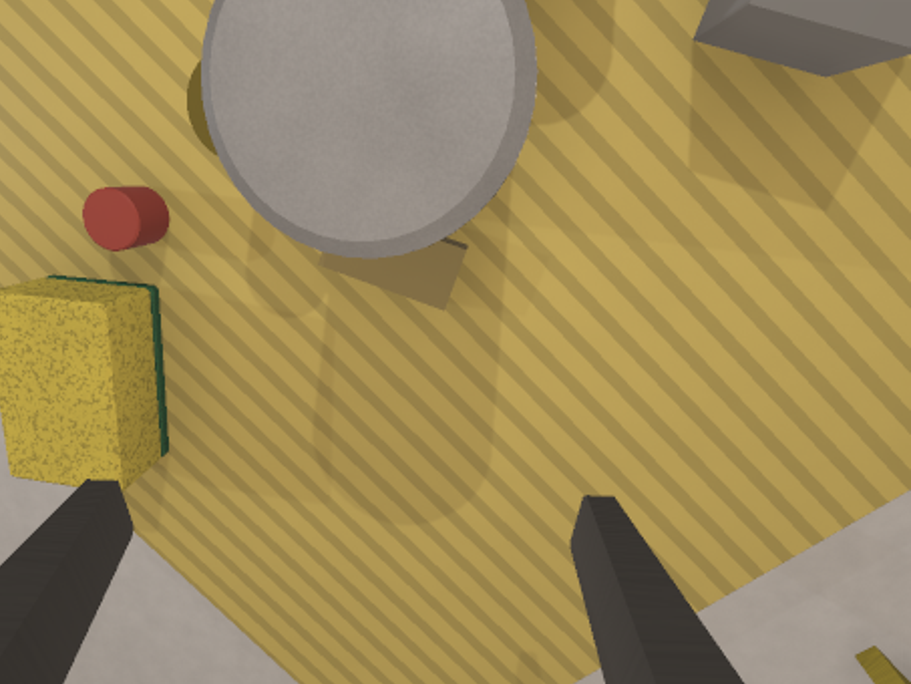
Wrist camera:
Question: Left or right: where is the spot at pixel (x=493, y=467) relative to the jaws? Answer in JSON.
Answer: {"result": "right"}

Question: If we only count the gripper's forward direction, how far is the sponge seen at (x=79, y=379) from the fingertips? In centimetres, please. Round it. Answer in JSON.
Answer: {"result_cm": 10}

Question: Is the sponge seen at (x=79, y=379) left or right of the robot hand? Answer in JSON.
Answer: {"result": "left"}

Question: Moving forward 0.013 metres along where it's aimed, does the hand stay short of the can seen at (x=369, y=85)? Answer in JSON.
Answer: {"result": true}

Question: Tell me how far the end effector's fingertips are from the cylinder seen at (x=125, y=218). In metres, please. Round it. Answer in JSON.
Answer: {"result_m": 0.17}

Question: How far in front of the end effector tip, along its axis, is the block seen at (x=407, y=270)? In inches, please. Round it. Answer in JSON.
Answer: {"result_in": 5}

